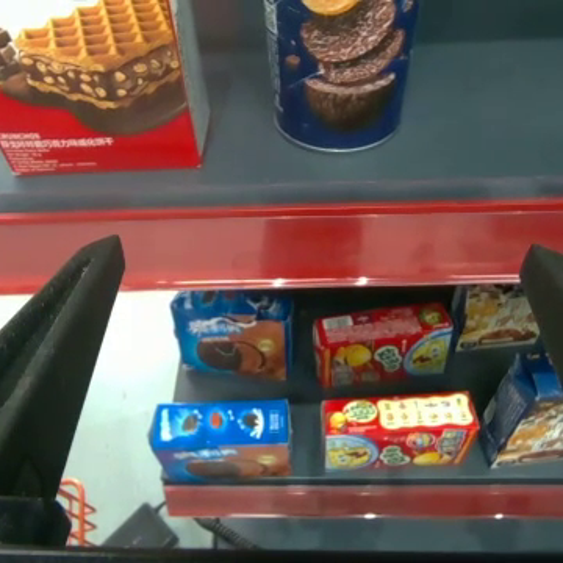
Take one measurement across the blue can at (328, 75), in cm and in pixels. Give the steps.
Physical size: about 6.1 cm
Opposite edges: (274, 75), (405, 75)
Size in pixels = 405 - 274 = 131 px
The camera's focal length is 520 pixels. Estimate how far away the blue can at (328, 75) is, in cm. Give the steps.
Depth = focal length * physical size / size in pixels = 520 * 6.1 / 131 = 24.2 cm
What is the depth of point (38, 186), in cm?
25.3
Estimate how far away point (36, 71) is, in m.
0.220
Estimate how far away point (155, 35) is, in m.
0.209
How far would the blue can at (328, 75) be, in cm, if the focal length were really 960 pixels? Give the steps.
Depth = focal length * physical size / size in pixels = 960 * 6.1 / 131 = 44.7 cm
